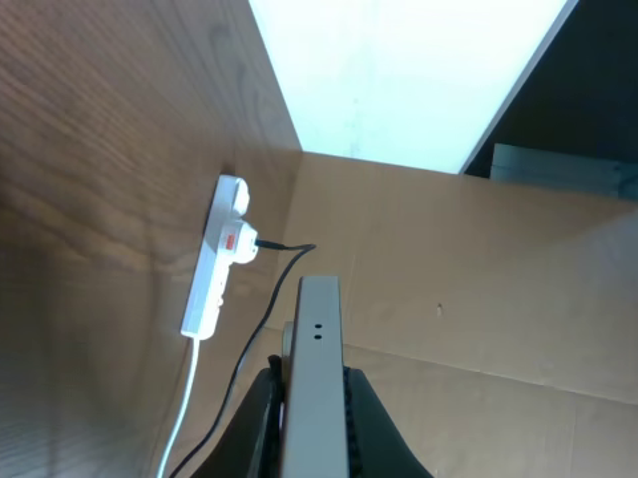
> Work out how far the spot at (21, 357) is from the camera's viewpoint. Measure in meters.
0.286 m
> Please tell me whether the spot at (204, 173) or the spot at (27, 44) is farther from the camera.
The spot at (204, 173)
> Looking at this photo, what's the depth of the spot at (516, 138)? Measure in meters.
0.825 m
> What is the depth value of the spot at (604, 446)? Measure in meters.
0.803 m
> Depth estimate for the spot at (231, 114), please. Measure in meters.
0.569 m
> Checking: how far is the spot at (5, 19) from my camera right now? Measure in meters.
0.230 m
> The spot at (204, 173) is how far from the spot at (21, 357)? Measure in meters.
0.288 m
